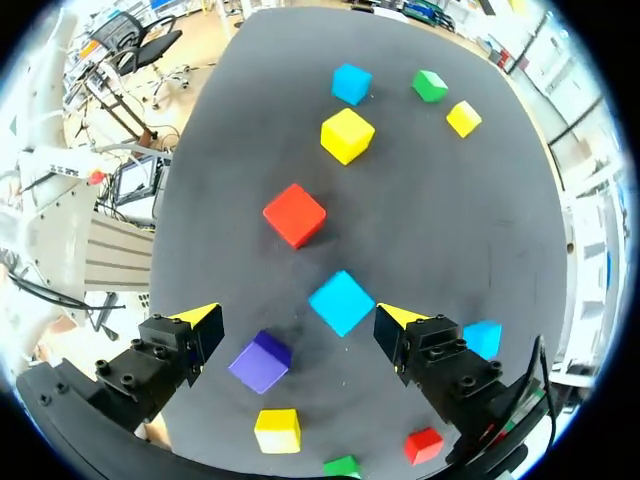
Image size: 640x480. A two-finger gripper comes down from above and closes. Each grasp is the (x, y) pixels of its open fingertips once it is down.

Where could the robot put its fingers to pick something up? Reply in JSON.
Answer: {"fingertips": [[269, 247], [321, 198]]}

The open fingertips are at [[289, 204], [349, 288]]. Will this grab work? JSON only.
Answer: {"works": false, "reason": "finger_hits_object"}

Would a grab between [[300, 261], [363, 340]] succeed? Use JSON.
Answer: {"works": true}

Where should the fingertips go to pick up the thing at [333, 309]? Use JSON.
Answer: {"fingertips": [[310, 324], [363, 273]]}

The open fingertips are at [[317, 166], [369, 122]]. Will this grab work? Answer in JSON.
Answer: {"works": true}

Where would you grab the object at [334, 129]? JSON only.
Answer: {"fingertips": [[295, 136], [391, 151]]}

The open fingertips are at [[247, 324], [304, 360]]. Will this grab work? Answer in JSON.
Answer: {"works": true}

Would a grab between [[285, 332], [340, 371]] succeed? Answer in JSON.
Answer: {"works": false, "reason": "slips"}

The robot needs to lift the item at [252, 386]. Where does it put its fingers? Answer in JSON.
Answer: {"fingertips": [[236, 334], [291, 376]]}

